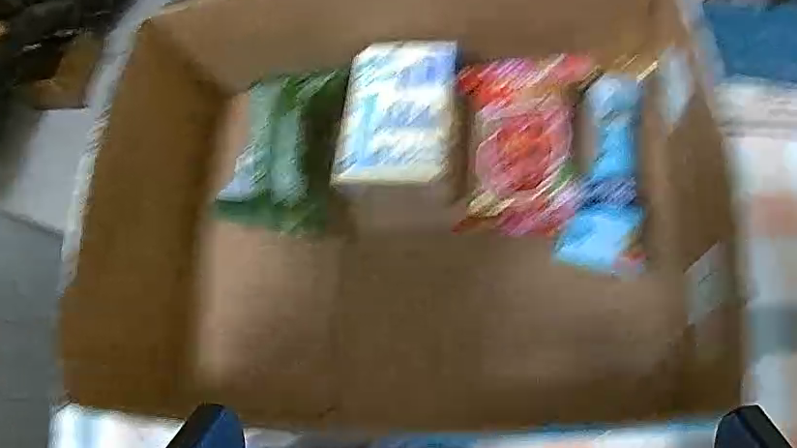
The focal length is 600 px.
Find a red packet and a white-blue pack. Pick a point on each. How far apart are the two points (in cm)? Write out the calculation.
Red packet: at (520, 146), depth ≈ 33.3 cm
White-blue pack: at (399, 112), depth ≈ 33.6 cm
Gap across the image ≈ 7.2 cm
Depth gap = 33.6 - 33.3 = 0.3 cm
Total distance = sqrt(gap across the image^2 + depth gap^2) = sqrt(7.2^2 + 0.3^2) = 7.2 cm
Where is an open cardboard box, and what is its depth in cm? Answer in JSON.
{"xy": [385, 349], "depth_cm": 33.4}
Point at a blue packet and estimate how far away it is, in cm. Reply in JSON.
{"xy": [607, 185], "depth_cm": 29.4}
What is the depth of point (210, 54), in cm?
36.8
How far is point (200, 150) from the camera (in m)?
0.391
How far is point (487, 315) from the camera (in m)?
0.334
